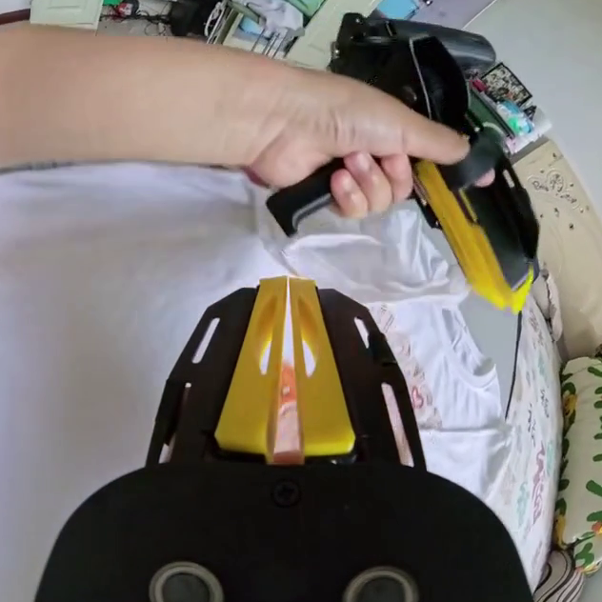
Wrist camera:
Tell me whether point (x=50, y=264) is closer to the camera than point (x=67, y=190). Write 1 for yes and 0 for no.
1

Depth comparison between point (x=147, y=289) and point (x=88, y=327): which is farther?
Point (x=147, y=289).

how far point (x=50, y=264) from point (x=67, y=190)
0.093 meters.

What is the distance between the camera and point (x=125, y=300)?
0.204 meters.

Tell me the distance from the camera to point (x=100, y=334).
0.183 meters.

